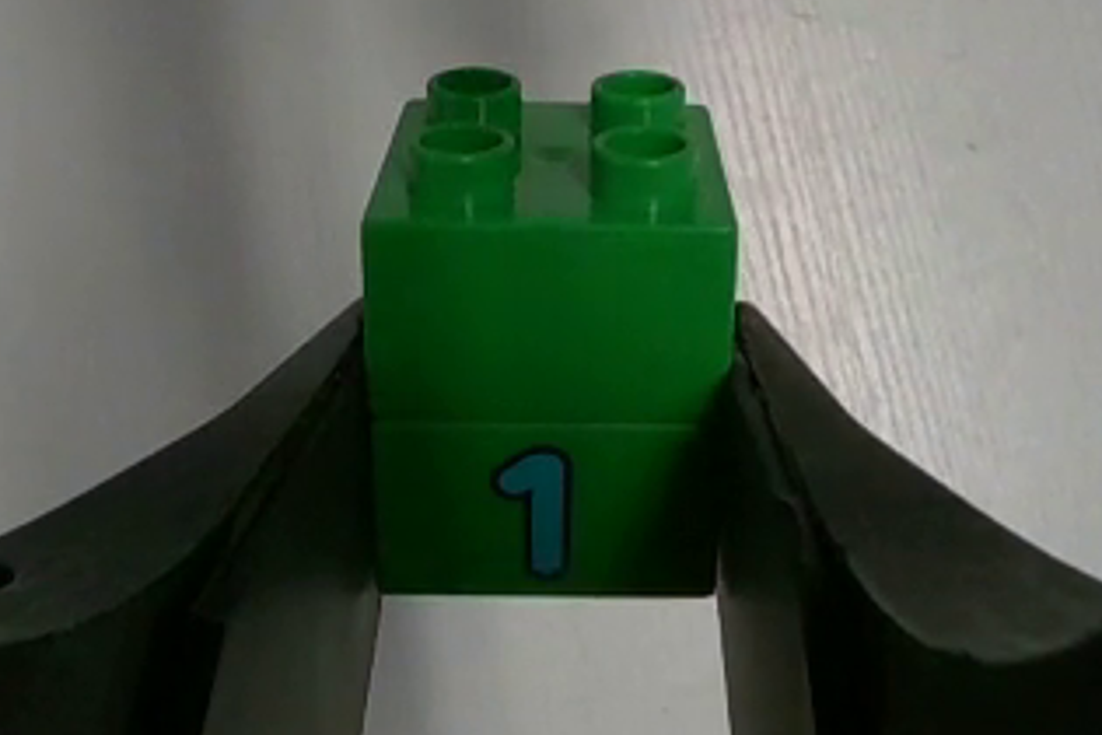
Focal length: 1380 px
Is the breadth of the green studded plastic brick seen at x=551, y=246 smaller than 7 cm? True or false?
true

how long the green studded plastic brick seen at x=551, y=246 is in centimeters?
about 4.6 cm

